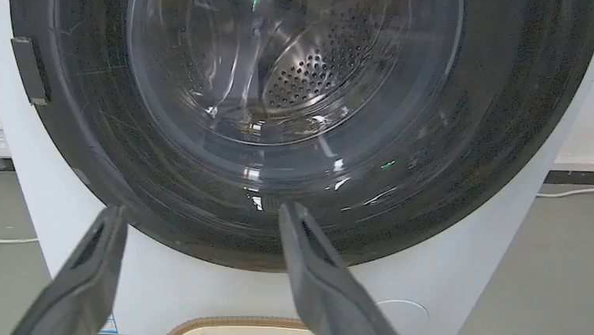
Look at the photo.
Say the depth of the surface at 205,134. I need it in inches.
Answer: Roughly 17.3 inches.
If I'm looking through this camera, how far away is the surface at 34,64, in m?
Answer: Roughly 0.309 metres.
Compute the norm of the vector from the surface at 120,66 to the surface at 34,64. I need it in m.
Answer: Roughly 0.079 metres.
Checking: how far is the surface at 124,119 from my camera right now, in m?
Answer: Roughly 0.371 metres.
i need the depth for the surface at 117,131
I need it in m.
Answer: Roughly 0.369 metres.
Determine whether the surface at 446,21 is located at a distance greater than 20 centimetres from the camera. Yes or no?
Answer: Yes.
